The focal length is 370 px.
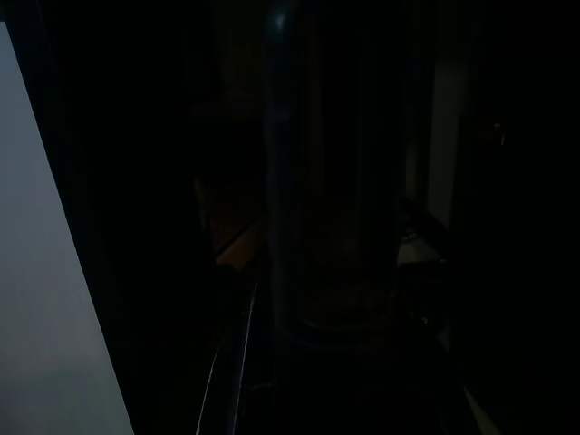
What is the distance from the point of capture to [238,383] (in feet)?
0.211

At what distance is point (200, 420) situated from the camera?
6.7cm

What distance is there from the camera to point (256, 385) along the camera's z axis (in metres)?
0.066

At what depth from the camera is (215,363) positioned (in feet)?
0.229

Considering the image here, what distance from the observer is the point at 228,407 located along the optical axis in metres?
0.064

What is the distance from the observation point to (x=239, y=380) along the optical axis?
0.213ft

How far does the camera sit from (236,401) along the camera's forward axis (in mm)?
63
